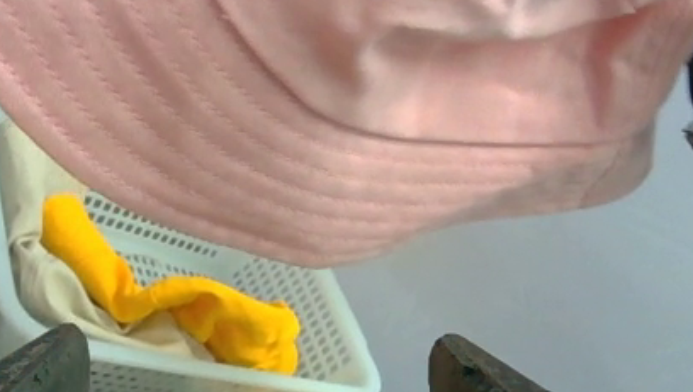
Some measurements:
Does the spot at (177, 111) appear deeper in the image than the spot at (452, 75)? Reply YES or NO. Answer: NO
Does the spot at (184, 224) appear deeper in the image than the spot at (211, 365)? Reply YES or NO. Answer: NO
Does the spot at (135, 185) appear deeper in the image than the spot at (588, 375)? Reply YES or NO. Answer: NO
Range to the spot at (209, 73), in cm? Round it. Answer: 17 cm
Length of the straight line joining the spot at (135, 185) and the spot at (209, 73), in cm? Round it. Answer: 4 cm
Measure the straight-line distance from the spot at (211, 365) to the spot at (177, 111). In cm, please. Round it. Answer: 35 cm
